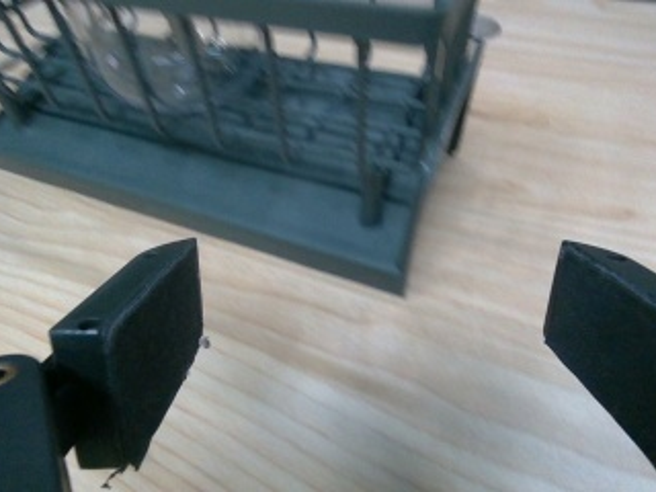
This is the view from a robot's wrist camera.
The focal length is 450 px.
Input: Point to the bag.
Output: I can't spot any bag.
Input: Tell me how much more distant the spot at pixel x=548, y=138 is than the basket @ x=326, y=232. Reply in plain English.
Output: The spot at pixel x=548, y=138 is more remote from the camera than the basket @ x=326, y=232 by 0.058 m.
